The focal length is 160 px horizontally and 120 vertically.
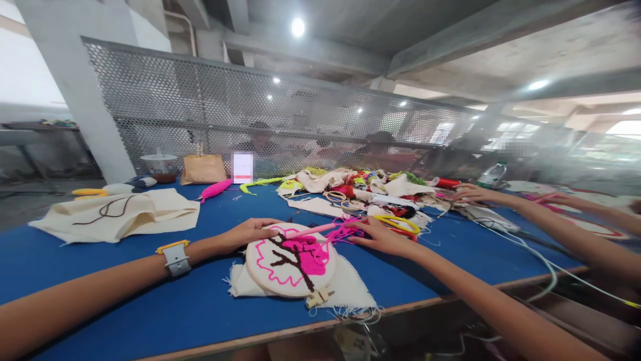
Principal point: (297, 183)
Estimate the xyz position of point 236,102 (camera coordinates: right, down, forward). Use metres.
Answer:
(-1.287, -2.243, 3.332)

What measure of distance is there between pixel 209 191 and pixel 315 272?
0.410 m

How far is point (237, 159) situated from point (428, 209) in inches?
30.23

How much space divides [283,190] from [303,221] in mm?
215

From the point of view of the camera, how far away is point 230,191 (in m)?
0.562

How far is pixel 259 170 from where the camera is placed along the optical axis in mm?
748

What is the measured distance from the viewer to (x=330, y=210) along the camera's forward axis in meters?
0.486

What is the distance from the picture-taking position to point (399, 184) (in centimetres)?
61.7

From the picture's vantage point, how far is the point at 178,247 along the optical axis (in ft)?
0.766

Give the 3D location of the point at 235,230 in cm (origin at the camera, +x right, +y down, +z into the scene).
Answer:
(-11.0, 11.0, 27.9)

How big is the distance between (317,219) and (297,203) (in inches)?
4.38

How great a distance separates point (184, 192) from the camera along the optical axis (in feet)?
1.805

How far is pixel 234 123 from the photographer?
12.516 feet

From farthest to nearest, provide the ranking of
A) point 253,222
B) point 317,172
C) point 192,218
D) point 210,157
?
point 317,172 → point 210,157 → point 192,218 → point 253,222

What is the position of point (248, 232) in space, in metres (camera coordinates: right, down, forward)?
(-0.085, 0.113, 0.273)

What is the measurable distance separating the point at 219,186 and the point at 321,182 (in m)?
0.357

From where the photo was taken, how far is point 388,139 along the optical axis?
5.195 ft

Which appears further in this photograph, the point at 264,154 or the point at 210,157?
the point at 264,154

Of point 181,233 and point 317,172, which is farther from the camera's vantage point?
point 317,172

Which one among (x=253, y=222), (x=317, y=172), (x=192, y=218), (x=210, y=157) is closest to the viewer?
(x=253, y=222)

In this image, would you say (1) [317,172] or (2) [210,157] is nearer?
(2) [210,157]

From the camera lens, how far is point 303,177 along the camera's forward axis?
25.44 inches

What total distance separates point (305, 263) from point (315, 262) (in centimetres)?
1.9
